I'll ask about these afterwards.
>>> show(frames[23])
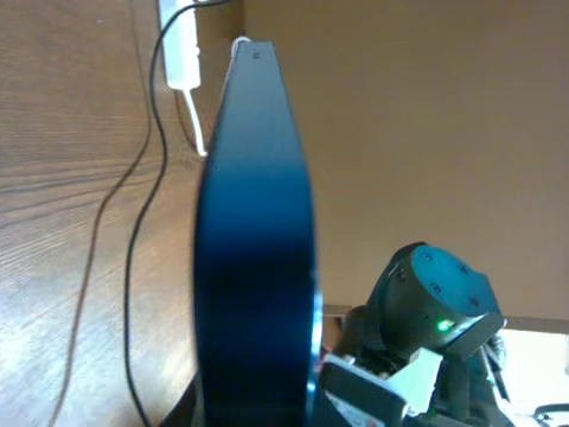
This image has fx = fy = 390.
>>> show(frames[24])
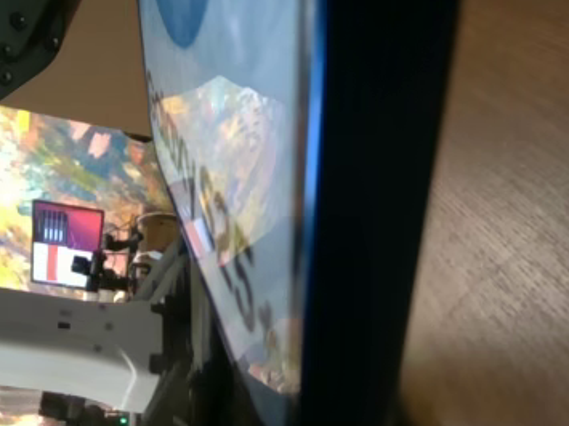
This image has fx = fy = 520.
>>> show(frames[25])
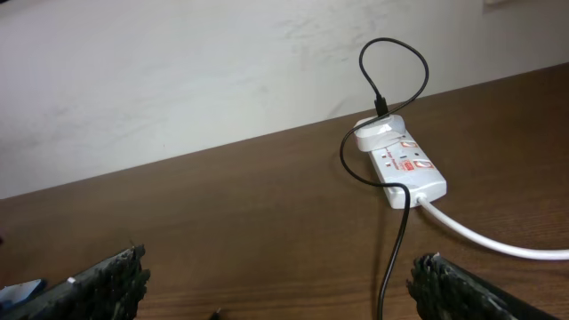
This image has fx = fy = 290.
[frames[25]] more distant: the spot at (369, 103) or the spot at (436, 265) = The spot at (369, 103).
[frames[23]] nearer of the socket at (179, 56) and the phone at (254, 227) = The phone.
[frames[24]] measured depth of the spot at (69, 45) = 754 millimetres.
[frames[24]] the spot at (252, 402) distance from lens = 72 millimetres.
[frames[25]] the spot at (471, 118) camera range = 461 millimetres.
